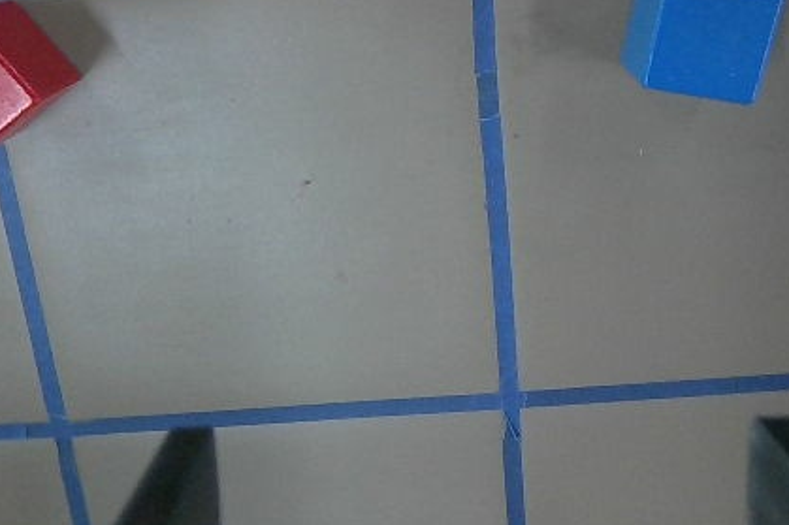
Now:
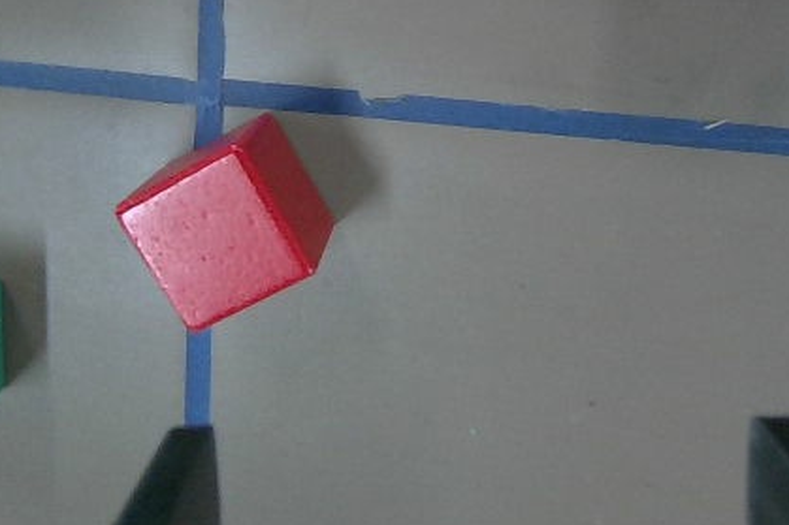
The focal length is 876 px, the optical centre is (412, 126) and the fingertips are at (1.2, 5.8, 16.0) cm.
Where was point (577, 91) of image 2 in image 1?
out of view
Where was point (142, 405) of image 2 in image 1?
out of view
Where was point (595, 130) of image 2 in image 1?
out of view
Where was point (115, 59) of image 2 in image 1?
out of view
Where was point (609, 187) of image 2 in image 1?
[275, 9]
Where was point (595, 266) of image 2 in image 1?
[281, 72]
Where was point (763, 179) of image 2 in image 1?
out of view
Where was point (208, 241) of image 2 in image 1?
out of view
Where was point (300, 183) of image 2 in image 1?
[39, 44]
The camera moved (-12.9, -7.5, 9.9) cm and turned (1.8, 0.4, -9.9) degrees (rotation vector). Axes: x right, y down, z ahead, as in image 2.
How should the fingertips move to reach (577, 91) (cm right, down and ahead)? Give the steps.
Same point in image 1: out of view, so can't triangulate
Estimated depth ≈ 31.0 cm
Right of the camera = (x − centre x) × depth ÷ focal length = (577 − 412) × 31.0 ÷ 876 = 5.8 cm
Down from the camera = (y − centre y) × depth ÷ focal length = (91 − 126) × 31.0 ÷ 876 = -1.2 cm
From the fingertips = (right, down, depth) − fingertips = (5.8, -1.2, 31.0) − (1.2, 5.8, 16.0) = (4.6, -7.0, 15.0) cm
Between the fingers? no
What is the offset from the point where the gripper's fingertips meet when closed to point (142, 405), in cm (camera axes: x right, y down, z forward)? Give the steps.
Same point in image 1: out of view, so can't triangulate
Estimated depth ≈ 34.9 cm
Right of the camera = (x − centre x) × depth ÷ focal length = (142 − 412) × 34.9 ÷ 876 = -10.8 cm
Down from the camera = (y − centre y) × depth ÷ focal length = (405 − 126) × 34.9 ÷ 876 = 11.1 cm
From the fingertips = (right, down, depth) − fingertips = (-10.8, 11.1, 34.9) − (1.2, 5.8, 16.0) = (-12.0, 5.3, 18.9) cm
Between the fingers? no
